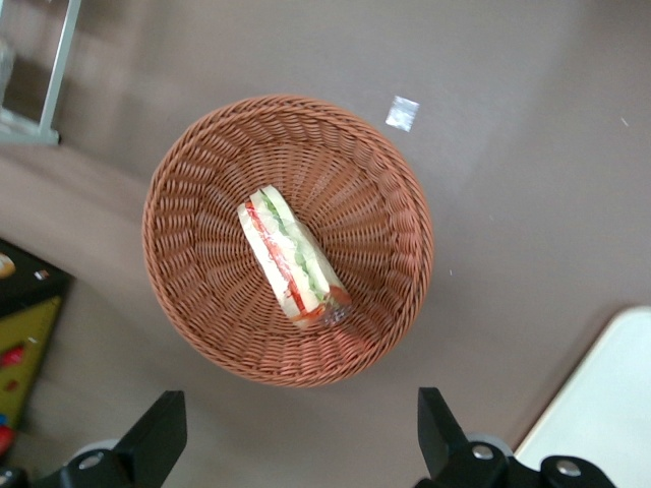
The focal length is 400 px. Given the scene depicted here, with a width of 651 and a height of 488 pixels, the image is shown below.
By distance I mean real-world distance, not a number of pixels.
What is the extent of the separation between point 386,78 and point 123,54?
0.930ft

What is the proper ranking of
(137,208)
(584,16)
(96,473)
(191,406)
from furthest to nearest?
(191,406) → (137,208) → (584,16) → (96,473)

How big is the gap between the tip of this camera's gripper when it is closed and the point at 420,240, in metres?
0.238

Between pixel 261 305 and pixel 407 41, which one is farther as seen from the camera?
pixel 261 305

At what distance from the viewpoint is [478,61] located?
0.386m

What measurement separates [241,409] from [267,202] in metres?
0.270

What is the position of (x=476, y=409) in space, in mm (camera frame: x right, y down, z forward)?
(173, 186, 458)

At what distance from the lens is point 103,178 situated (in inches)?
17.89

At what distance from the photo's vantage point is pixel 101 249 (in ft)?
1.550

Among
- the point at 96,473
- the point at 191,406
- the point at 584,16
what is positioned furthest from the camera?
the point at 191,406

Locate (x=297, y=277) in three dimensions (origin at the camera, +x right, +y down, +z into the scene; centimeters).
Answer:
(-2.7, 2.3, 33.9)

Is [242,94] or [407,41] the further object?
[242,94]

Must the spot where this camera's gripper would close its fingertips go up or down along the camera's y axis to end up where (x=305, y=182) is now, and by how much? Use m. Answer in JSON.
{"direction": "up", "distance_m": 0.123}

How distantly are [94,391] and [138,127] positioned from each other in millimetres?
345

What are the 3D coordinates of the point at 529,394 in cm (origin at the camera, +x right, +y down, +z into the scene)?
(22.9, 16.6, 44.8)

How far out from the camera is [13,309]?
409 millimetres

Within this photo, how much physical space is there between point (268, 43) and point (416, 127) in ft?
0.578

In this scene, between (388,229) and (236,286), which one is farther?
(236,286)

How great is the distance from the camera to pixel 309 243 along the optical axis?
36.1 centimetres

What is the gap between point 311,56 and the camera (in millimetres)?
403

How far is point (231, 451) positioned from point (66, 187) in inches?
15.13

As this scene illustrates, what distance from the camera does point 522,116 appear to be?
0.392 meters

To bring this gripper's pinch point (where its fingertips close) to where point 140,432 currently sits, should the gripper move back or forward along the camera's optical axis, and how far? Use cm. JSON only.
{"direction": "back", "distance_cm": 4.9}

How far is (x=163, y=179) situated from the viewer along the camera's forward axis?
1.271ft

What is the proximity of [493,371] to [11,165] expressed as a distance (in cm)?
61.1

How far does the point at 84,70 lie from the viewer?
1.416 feet

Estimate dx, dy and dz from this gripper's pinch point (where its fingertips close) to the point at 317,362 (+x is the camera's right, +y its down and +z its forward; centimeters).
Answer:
(0.1, 6.9, 26.0)
